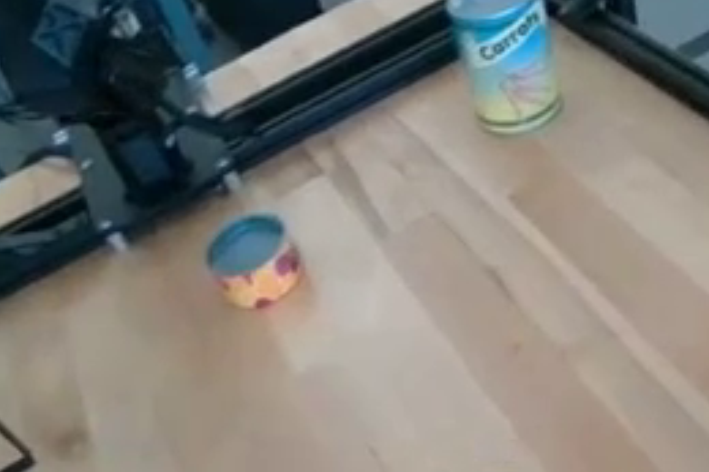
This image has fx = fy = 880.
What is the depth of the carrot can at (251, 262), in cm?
61.2
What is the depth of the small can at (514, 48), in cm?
63.6
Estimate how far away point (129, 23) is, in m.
0.660
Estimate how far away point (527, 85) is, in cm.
64.4
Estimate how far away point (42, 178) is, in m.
0.839
